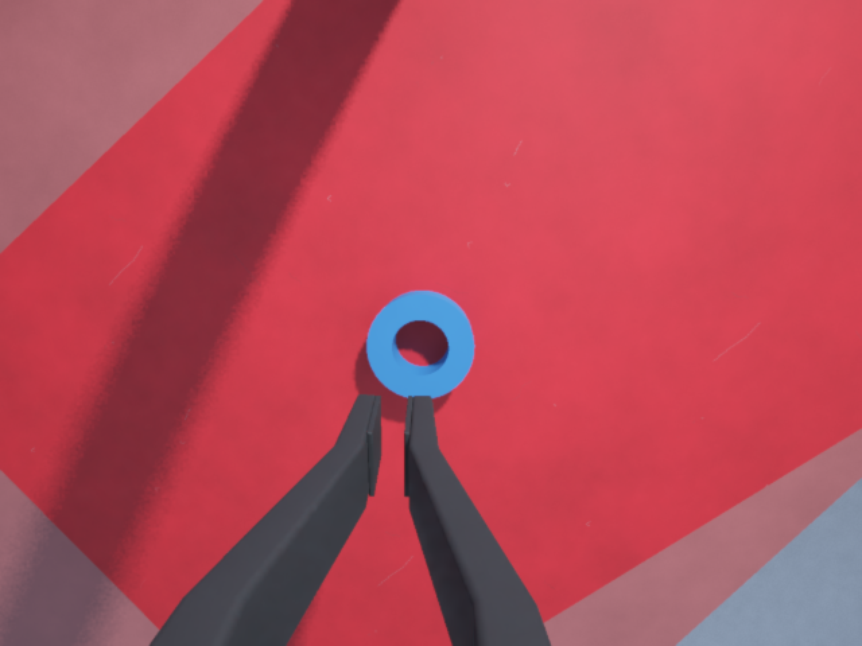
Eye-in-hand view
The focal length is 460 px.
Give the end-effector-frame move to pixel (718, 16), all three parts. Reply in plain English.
6.3 inches right, 6.0 inches up and 5.6 inches forward in the hand's frame.
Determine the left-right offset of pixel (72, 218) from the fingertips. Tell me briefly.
7.9 inches left or so.
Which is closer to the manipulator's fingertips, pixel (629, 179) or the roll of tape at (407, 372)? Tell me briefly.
The roll of tape is nearest.
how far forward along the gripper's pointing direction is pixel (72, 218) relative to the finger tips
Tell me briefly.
Roughly 5.6 inches.
